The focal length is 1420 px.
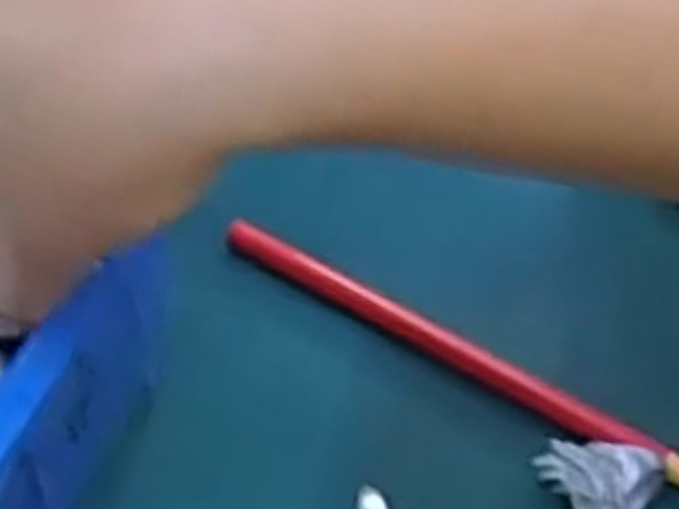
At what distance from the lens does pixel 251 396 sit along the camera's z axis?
434mm

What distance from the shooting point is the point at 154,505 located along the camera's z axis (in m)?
0.411

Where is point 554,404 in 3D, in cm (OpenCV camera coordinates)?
(6.5, 4.5, 42.7)

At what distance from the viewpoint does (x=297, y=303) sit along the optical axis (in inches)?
18.02

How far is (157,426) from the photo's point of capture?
1.398 feet

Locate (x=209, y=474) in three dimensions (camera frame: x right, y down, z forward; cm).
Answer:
(-3.8, 6.5, 42.1)

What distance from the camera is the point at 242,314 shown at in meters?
0.449

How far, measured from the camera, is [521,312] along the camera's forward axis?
1.485 feet

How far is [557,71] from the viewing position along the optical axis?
0.951 feet

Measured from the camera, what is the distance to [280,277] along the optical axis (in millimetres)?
464

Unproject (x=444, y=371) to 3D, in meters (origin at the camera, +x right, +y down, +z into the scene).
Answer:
(0.033, 0.037, 0.442)

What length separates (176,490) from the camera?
41.6cm
